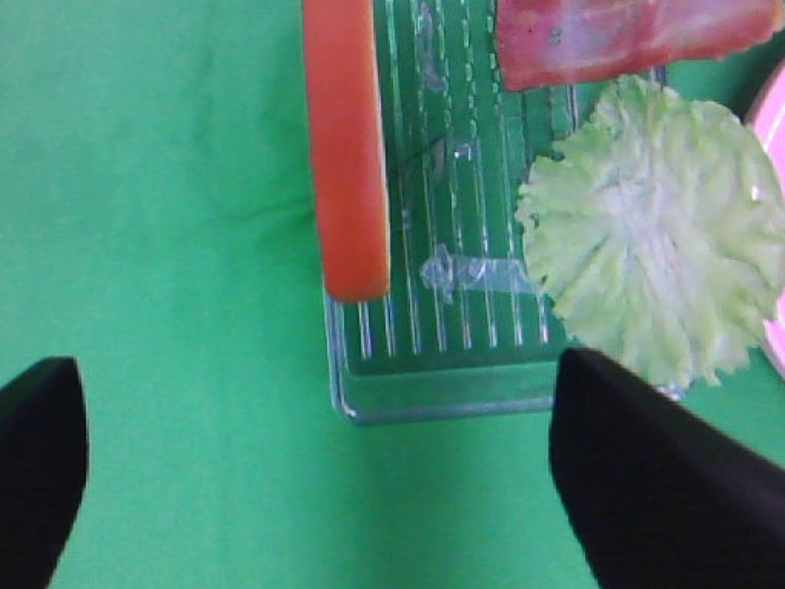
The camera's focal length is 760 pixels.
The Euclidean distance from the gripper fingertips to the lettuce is 21.4 centimetres.
